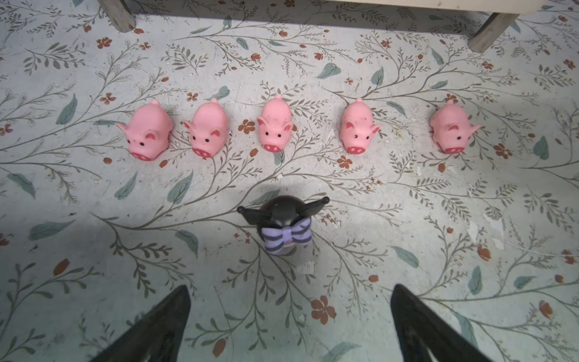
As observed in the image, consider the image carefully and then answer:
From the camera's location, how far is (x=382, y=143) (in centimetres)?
21.5

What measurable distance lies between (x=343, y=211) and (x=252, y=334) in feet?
0.379

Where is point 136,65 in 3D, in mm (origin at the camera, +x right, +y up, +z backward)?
(-172, 121, -227)

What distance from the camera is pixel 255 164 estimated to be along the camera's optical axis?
196 mm

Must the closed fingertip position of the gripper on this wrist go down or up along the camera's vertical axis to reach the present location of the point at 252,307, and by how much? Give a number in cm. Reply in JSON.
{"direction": "down", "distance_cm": 3.9}

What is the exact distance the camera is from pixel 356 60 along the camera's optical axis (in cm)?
25.5

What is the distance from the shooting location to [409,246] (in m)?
0.179

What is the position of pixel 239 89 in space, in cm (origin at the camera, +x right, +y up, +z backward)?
(-5.6, 9.5, -22.6)

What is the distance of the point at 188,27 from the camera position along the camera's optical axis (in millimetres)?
253

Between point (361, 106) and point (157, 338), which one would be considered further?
point (361, 106)

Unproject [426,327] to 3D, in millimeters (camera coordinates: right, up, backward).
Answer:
(48, -48, -71)

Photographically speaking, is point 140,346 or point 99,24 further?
point 99,24

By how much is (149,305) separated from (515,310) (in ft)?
0.950

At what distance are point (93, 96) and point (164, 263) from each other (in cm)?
18.2

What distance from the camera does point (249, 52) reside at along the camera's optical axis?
246 mm

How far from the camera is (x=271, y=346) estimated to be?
0.146 metres

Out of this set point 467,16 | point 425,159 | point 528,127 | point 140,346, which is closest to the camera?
point 140,346

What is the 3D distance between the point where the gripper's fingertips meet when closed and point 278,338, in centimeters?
7.9

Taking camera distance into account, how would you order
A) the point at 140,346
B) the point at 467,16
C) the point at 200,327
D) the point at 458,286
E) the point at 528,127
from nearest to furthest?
the point at 140,346 < the point at 200,327 < the point at 458,286 < the point at 528,127 < the point at 467,16

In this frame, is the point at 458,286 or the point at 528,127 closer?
the point at 458,286

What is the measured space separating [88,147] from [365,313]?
27.8 cm

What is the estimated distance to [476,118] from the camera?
237 mm

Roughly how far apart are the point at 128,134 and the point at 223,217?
0.101 m

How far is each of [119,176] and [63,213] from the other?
47 mm

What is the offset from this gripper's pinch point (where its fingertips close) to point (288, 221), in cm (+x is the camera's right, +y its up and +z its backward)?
(0.0, 2.8, -3.2)

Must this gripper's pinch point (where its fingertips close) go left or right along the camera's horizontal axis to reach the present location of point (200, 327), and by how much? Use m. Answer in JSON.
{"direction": "left", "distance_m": 0.065}

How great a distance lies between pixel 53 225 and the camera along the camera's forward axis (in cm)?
16.3
